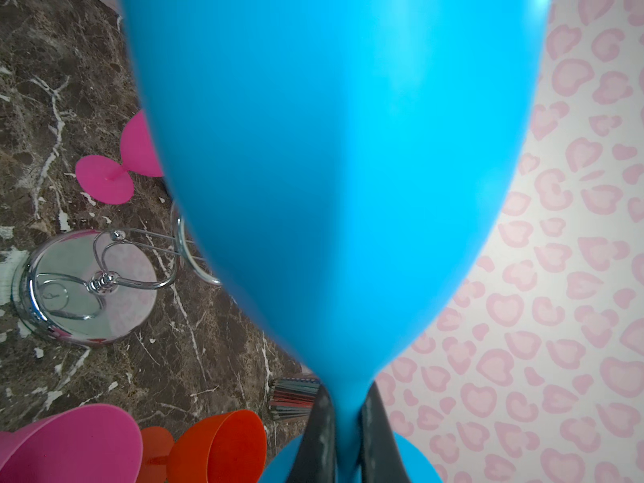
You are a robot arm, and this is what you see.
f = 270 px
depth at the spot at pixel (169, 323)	45.9 cm
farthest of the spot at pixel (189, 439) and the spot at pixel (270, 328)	the spot at pixel (189, 439)
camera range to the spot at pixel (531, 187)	54.0 cm
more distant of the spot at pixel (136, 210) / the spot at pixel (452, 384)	the spot at pixel (452, 384)
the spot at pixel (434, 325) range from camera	61.3 cm
